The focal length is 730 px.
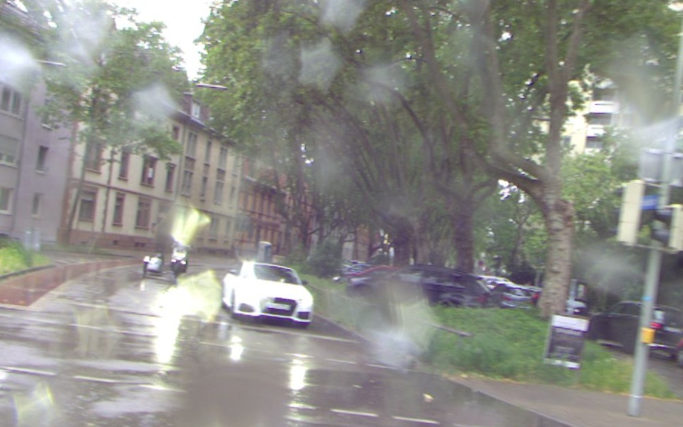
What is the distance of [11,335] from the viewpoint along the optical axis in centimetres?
980

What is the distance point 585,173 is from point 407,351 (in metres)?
58.5

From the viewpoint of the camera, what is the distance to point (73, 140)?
41.1 m

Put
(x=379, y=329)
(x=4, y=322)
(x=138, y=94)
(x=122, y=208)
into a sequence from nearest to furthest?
(x=4, y=322) → (x=379, y=329) → (x=138, y=94) → (x=122, y=208)

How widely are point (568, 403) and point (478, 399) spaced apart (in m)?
2.14

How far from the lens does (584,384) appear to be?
492 inches

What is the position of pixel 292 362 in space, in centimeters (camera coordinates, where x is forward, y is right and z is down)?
(1118, -76, 221)

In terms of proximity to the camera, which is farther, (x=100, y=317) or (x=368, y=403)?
(x=100, y=317)

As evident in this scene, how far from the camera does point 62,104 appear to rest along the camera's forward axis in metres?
39.7

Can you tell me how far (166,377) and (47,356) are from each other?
1.55 metres

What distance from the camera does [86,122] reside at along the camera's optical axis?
1769 inches

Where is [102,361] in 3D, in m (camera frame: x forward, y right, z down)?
(8.95, -2.96, 1.76)

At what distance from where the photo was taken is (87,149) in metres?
43.1

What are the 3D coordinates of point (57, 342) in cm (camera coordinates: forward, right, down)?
(991, -388, 170)

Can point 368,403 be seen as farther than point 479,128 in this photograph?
No

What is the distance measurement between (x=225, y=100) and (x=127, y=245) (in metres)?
17.0

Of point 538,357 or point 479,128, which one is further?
point 479,128

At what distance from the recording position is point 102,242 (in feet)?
174

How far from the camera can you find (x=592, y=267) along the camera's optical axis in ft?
187

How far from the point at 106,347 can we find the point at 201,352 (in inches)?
54.9

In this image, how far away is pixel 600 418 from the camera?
9.59m

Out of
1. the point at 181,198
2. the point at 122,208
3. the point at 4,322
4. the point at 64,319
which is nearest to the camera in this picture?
the point at 4,322

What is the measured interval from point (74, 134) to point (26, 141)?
465 centimetres
